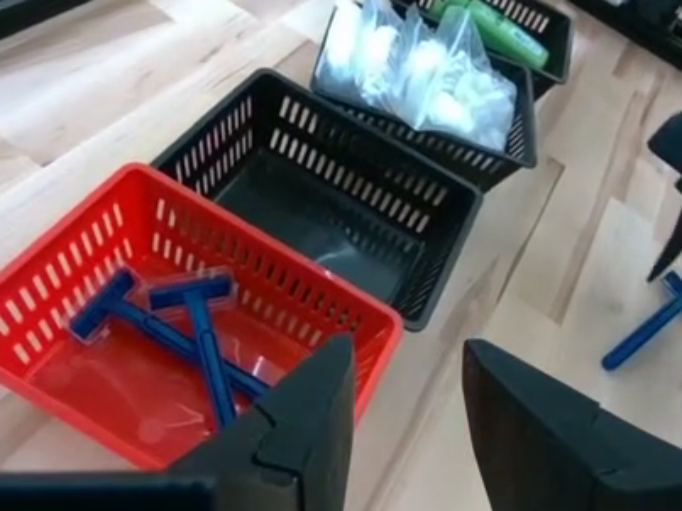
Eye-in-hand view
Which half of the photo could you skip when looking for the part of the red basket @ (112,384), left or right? right
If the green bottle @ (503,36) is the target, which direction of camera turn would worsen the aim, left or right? left
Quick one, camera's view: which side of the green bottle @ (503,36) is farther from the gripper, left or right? right
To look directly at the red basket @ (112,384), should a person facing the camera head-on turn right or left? right
